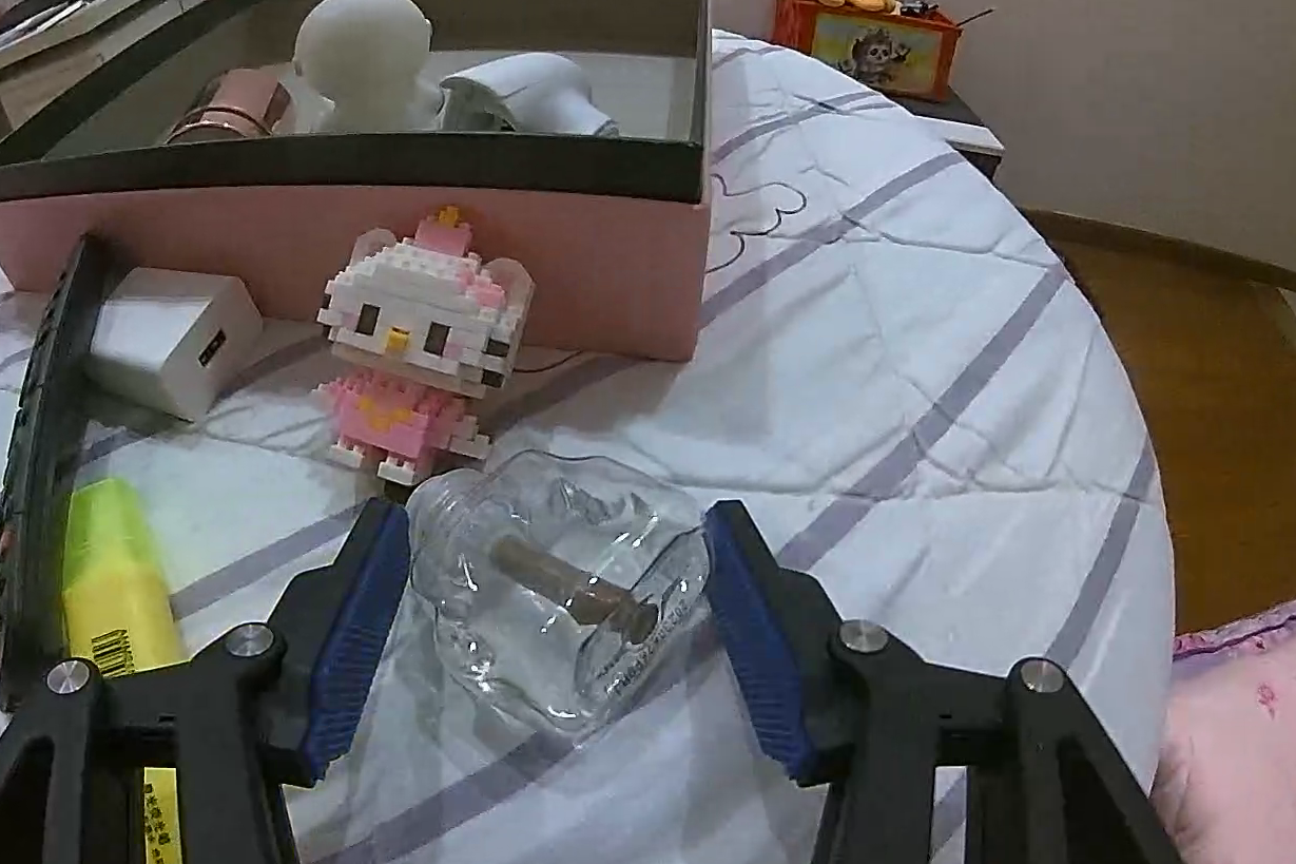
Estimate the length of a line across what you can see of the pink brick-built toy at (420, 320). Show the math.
Physical span: about 5.9 cm
Endpoints: (377, 472), (453, 209)
Span in pixels = sqrt((453 - 377)^2 + (472 - 209)^2) = 274 px
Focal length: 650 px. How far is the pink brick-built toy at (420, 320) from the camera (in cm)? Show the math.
Distance = focal length * physical span / span in pixels = 650 * 5.9 / 274 = 14.0 cm
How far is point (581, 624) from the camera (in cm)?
10.3
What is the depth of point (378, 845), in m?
0.082
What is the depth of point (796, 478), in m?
0.129
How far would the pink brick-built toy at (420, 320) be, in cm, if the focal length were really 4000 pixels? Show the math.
Distance = focal length * physical span / span in pixels = 4000 * 5.9 / 274 = 86.1 cm
